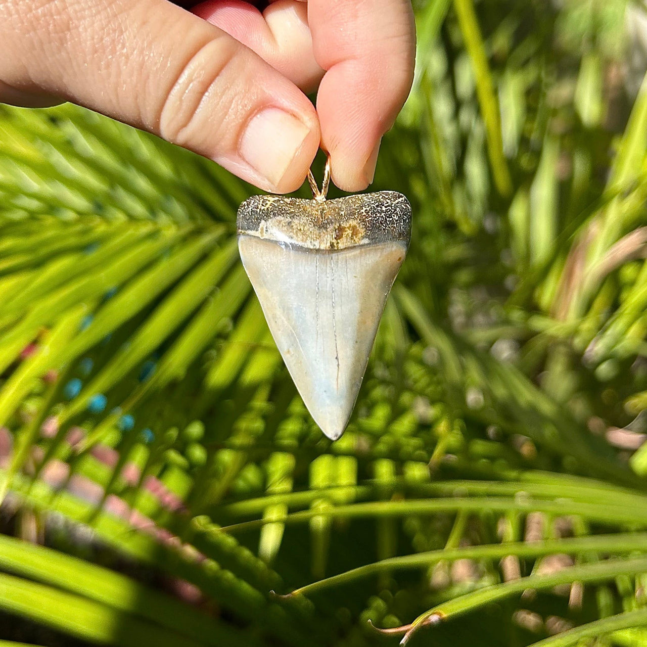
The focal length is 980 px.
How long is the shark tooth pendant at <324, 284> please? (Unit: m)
about 0.047 m

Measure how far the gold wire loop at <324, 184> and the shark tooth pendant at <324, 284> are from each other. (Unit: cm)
about 2.6 cm

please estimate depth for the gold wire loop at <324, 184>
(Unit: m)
about 0.184 m

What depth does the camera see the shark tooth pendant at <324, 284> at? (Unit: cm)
about 16.7 cm

